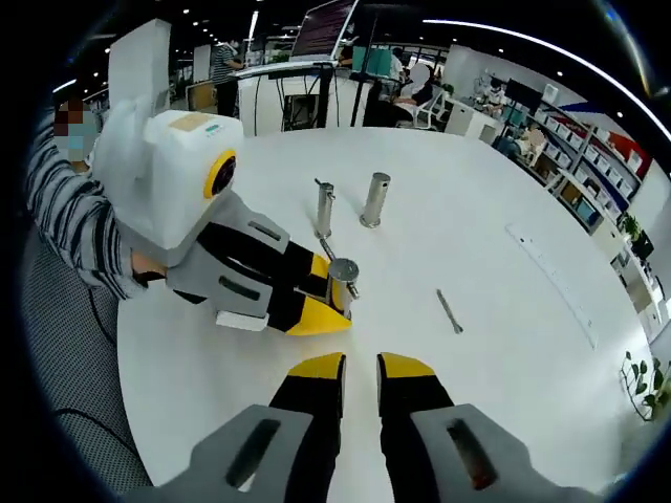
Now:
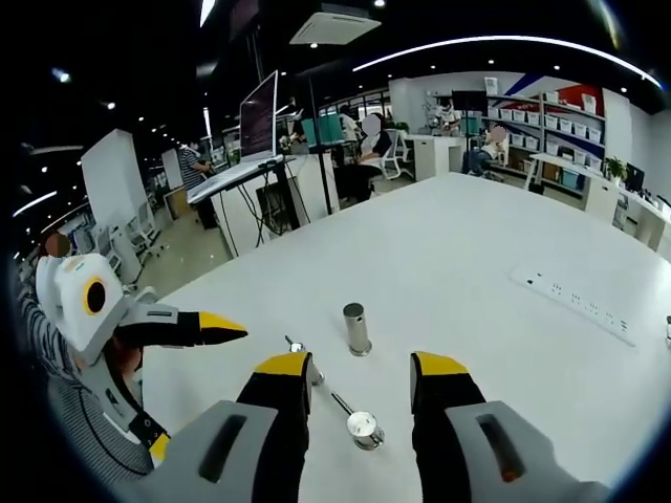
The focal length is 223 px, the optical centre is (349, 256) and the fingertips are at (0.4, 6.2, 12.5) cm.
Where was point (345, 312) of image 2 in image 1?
[374, 176]
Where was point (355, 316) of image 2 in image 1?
[382, 181]
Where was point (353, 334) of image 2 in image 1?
[371, 200]
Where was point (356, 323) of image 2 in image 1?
[380, 189]
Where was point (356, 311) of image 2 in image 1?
[384, 178]
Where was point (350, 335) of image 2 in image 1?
[367, 202]
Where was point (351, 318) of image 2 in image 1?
[378, 182]
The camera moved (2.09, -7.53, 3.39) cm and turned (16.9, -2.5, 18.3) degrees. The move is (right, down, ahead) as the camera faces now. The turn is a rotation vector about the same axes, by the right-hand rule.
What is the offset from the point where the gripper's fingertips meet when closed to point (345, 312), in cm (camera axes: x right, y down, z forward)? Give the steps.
Same point in image 1: (374, 176)
Lens distortion: too large to triangulate
Depth ≈ 20.4 cm
Right of the camera ≈ -0.4 cm
Down from the camera ≈ 5.3 cm
Offset = (right, down, depth) − fingertips = (-0.4, 5.3, 20.4) − (0.4, 6.2, 12.5) = (-0.8, -0.9, 7.9) cm
If I closed now, would that point be between the fingertips? no
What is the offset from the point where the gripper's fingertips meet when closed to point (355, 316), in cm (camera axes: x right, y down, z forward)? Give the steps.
Same point in image 1: (382, 181)
Lens distortion: too large to triangulate
Depth ≈ 19.8 cm
Right of the camera ≈ 0.6 cm
Down from the camera ≈ 5.5 cm
Offset = (right, down, depth) − fingertips = (0.6, 5.5, 19.8) − (0.4, 6.2, 12.5) = (0.2, -0.7, 7.3) cm
If I closed now, would that point be between the fingertips? no
